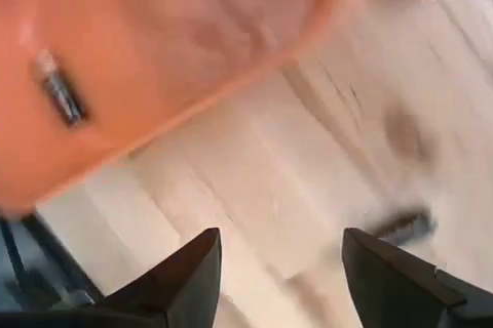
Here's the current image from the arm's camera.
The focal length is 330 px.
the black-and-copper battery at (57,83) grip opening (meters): 0.017
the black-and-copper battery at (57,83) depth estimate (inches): 8.6
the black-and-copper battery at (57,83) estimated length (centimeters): 4.9
